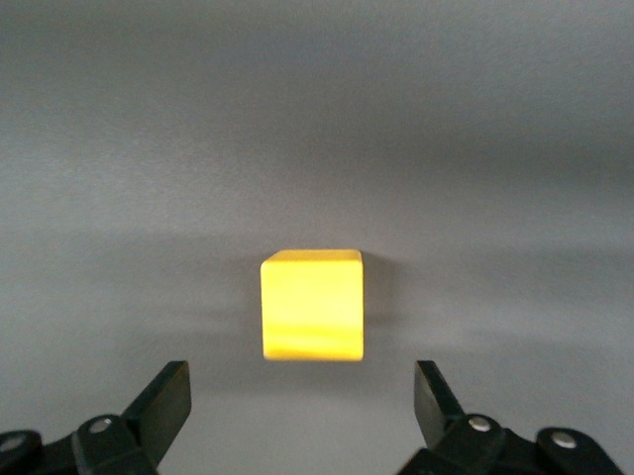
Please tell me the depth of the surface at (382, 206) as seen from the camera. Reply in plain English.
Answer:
Depth: 227 millimeters.
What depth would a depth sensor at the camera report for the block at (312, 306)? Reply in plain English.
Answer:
It's roughly 189 millimeters from the lens.
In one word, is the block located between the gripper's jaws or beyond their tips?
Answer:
Beyond
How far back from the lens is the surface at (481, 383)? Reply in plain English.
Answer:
234 millimeters from the camera.
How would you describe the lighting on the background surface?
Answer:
Soft and uneven, with shadows.
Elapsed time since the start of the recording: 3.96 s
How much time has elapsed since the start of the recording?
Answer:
The elapsed time is 3.96 s.
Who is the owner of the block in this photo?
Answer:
The photo does not show who owns the block.
